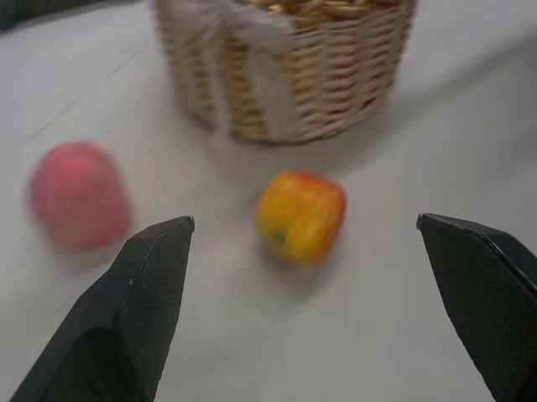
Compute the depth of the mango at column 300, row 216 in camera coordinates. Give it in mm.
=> Estimated at 175 millimetres.
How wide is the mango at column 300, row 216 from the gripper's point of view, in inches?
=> roughly 1.9 inches
